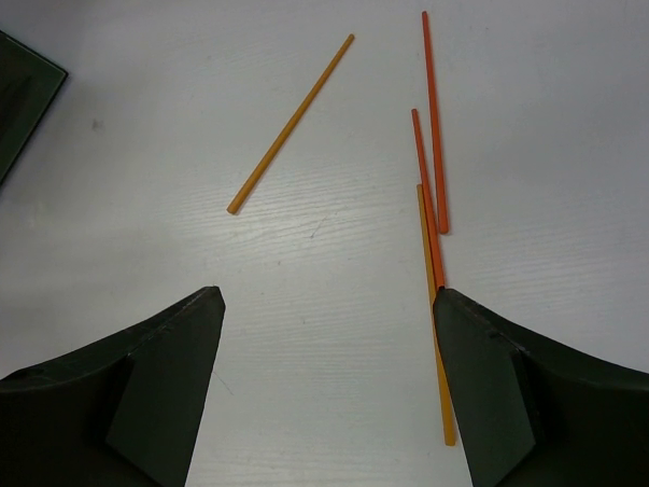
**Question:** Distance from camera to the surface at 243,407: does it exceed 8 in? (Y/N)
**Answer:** Y

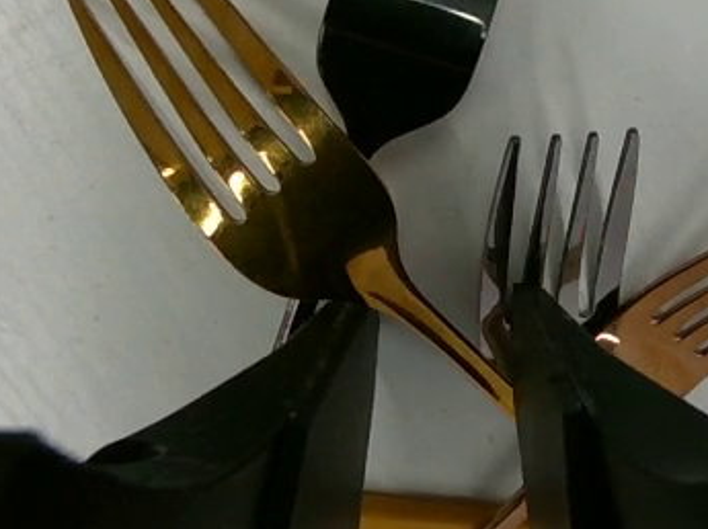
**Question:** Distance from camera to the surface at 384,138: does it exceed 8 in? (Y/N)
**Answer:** N

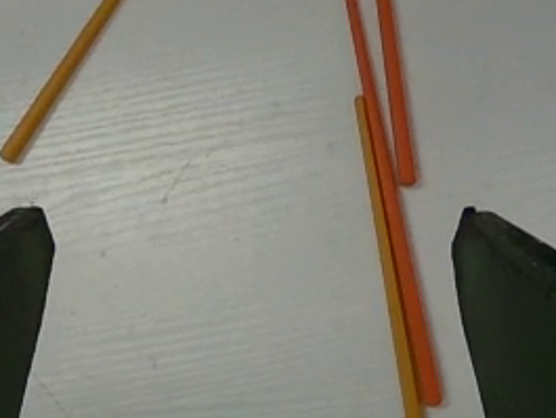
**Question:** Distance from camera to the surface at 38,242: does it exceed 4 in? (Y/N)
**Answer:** Y

